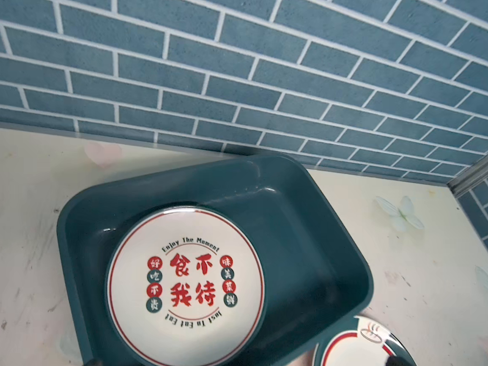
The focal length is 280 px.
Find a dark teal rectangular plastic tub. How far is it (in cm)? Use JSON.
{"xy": [260, 189], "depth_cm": 48.9}
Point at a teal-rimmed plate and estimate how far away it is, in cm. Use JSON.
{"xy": [350, 359], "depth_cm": 39.4}
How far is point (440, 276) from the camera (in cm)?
54.6
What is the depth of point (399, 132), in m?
0.577
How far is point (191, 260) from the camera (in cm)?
38.0
